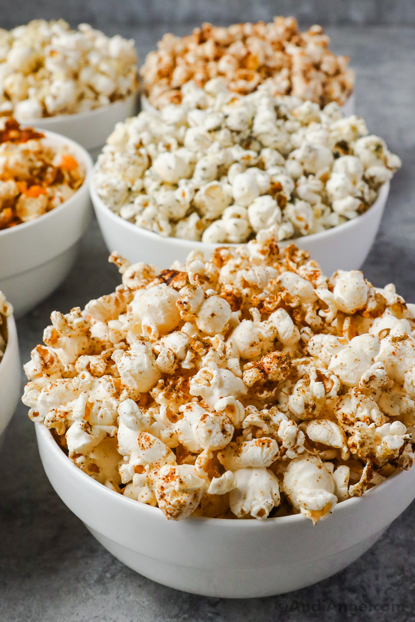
- physical length of the white ceramic bowl located at [167, 251]: 14.6 cm
- the plain white popcorn located at [241, 167] long side: 16.5 cm
- the bowl rim located at [156, 511] longest visible dimension: 14.6 cm
- the bowl rim located at [156, 511] distance from viewpoint: 35.9 cm
